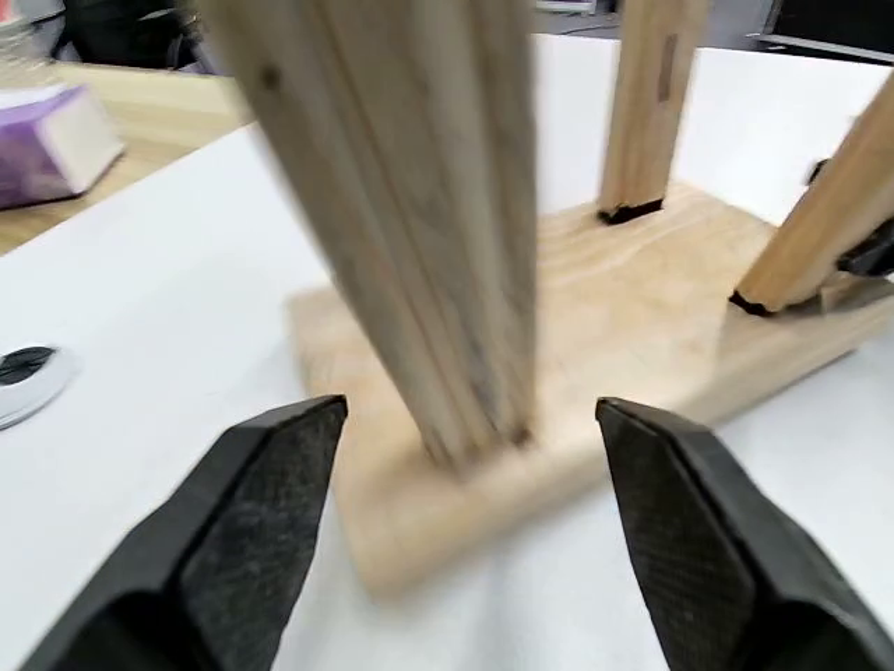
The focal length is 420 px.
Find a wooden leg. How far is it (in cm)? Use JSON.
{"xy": [660, 31], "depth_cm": 17.5}
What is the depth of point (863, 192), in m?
0.134
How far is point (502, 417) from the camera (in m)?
0.134
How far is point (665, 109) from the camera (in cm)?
19.9
